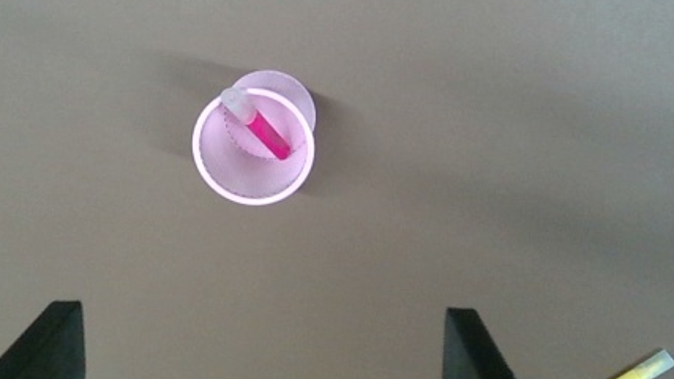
1. Give me the range from the camera to the pink marker at (x=237, y=101).
[A] 97 mm
[B] 430 mm
[C] 204 mm
B
2. How far left or right of the fingertips is the pink marker at (x=237, y=101)?
[A] left by 36 mm
[B] right by 36 mm
A
3. Work out whether, in its camera frame, the gripper shifts up or down to point straight at the pink marker at (x=237, y=101).
[A] down
[B] up
B
